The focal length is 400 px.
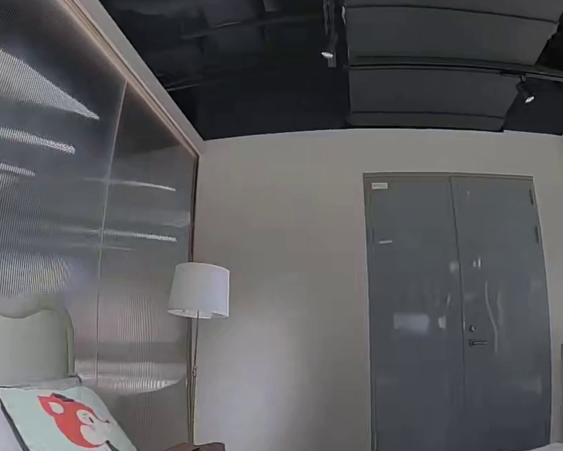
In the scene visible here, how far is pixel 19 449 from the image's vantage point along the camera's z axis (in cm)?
80.2

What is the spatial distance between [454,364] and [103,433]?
8.064 feet

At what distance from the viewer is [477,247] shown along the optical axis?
2.842m

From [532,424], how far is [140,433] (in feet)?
9.165

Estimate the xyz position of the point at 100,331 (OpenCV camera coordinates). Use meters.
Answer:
(-0.926, 0.498, 1.838)

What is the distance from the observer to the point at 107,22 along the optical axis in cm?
200.0

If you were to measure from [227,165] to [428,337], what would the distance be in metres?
2.159

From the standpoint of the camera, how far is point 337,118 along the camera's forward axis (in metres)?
3.394

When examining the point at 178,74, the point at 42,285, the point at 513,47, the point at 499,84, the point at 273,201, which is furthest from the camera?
the point at 178,74

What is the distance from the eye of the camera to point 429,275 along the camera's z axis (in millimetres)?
2835

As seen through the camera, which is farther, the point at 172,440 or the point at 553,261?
the point at 553,261

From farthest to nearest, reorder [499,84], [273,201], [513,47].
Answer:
1. [273,201]
2. [499,84]
3. [513,47]

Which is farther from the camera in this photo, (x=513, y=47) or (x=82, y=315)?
(x=513, y=47)

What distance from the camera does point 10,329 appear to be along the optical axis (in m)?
1.176

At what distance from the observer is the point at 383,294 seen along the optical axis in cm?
284.6

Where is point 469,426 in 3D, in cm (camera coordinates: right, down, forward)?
(138.6, 142.8, 242.0)

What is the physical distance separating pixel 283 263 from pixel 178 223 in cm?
86.6

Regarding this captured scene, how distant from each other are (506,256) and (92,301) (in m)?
2.860

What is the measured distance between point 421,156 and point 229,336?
211.4 cm

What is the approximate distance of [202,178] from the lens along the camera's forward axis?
3.415 meters

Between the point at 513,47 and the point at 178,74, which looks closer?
the point at 513,47

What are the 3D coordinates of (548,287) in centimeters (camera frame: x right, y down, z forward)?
(209.7, 39.4, 263.6)

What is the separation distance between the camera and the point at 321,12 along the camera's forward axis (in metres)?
3.208
